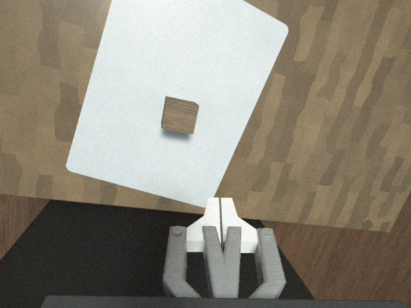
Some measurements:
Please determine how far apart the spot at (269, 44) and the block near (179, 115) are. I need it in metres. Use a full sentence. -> A string stretched from the spot at (269, 44) to the block near (179, 115) would measure 0.183 m.
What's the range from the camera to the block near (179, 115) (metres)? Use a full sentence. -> The z-distance from the camera to the block near (179, 115) is 0.345 m.
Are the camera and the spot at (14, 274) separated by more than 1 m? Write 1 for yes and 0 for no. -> 0
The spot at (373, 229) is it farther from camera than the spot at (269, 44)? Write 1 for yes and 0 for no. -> 1
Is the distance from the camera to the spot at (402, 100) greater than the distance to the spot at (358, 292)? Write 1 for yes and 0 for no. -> 0
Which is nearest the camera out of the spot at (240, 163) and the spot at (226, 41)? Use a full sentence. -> Of the spot at (240, 163) and the spot at (226, 41), the camera is closer to the spot at (226, 41).
